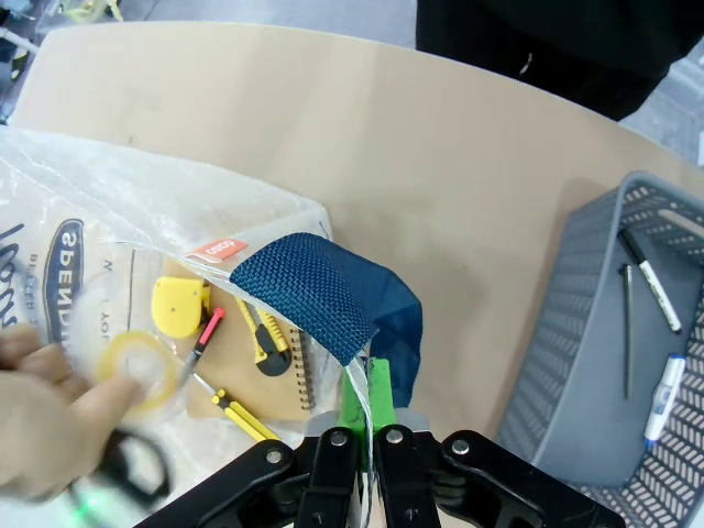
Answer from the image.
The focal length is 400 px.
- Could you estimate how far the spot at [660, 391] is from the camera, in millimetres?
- 306 millimetres
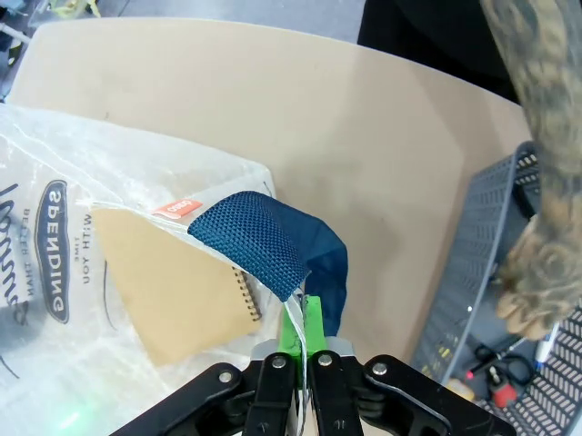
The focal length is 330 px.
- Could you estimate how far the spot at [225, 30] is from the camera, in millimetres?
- 370 millimetres
